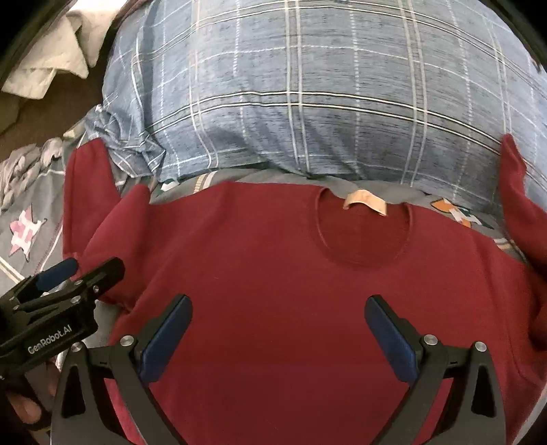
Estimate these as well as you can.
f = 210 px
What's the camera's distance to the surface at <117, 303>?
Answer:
Roughly 13.6 cm.
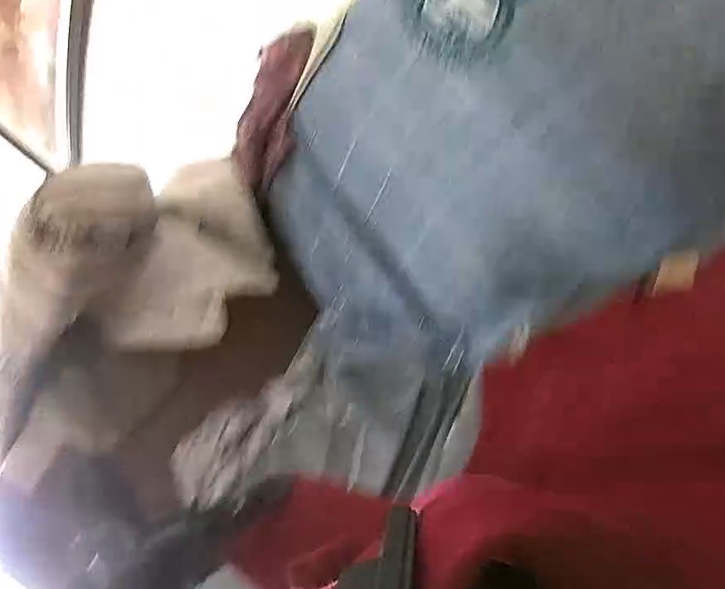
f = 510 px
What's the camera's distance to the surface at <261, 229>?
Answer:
Roughly 85.9 cm.
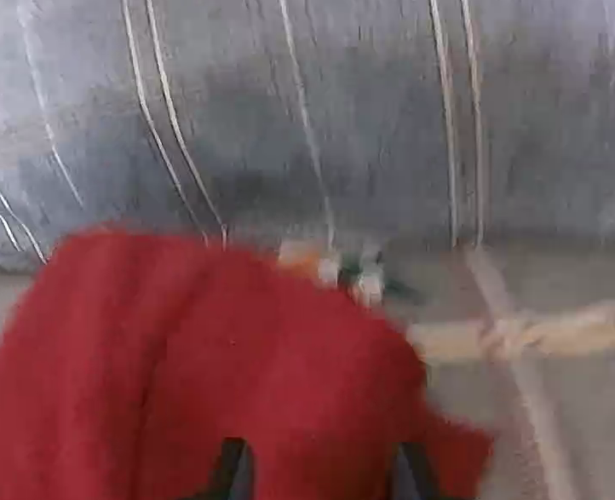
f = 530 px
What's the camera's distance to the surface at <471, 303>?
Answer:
Roughly 26.1 cm.
